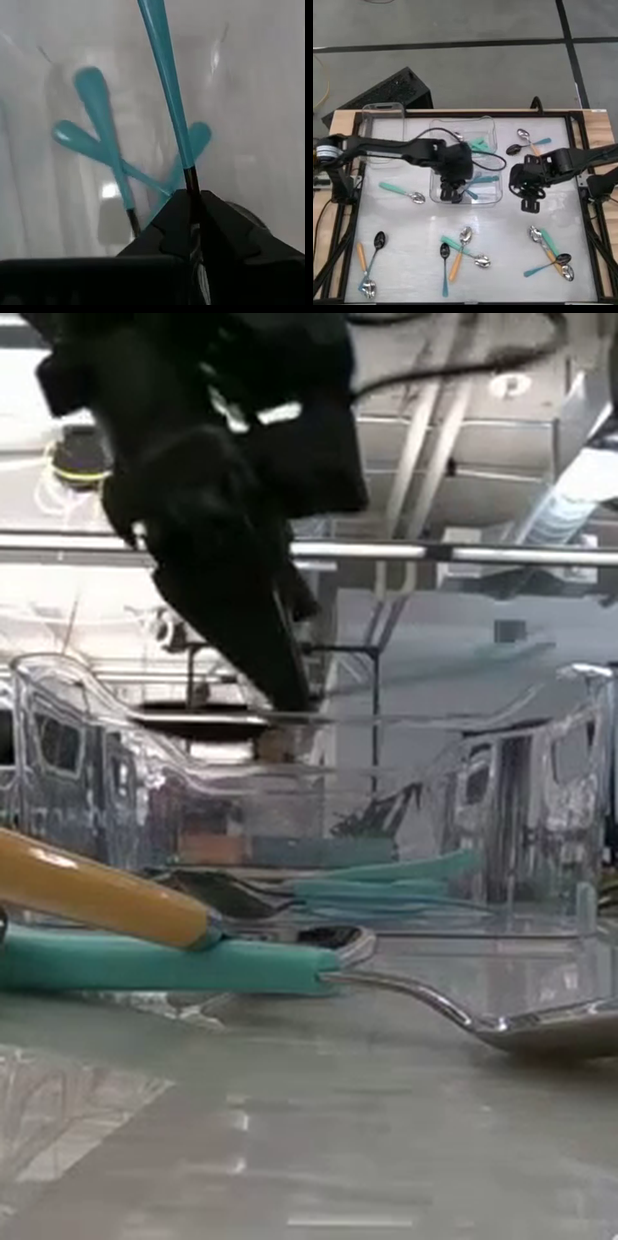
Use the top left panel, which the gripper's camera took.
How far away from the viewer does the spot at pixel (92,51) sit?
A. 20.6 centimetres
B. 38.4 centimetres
A

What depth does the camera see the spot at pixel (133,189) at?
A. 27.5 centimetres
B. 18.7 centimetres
B

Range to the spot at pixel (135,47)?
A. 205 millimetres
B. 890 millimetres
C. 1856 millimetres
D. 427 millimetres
A

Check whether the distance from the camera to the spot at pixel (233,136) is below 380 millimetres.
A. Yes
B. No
A

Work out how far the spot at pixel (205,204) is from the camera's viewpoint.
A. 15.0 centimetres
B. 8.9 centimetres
B

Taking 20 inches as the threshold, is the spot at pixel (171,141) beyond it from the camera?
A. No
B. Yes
A

